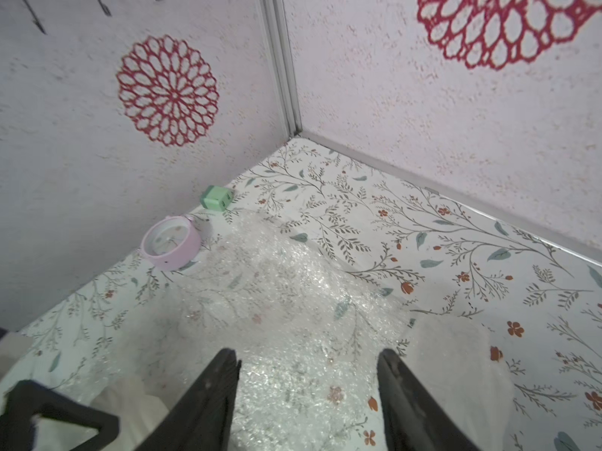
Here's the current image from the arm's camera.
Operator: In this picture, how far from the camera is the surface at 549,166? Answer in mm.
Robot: 331
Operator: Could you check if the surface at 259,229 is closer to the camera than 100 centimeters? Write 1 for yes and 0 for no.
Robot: 1
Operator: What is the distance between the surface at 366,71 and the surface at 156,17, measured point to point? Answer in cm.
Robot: 34.4
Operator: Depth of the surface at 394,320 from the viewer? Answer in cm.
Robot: 31.0
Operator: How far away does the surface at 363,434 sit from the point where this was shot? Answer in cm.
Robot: 24.9
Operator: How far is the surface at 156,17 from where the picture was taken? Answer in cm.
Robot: 38.5
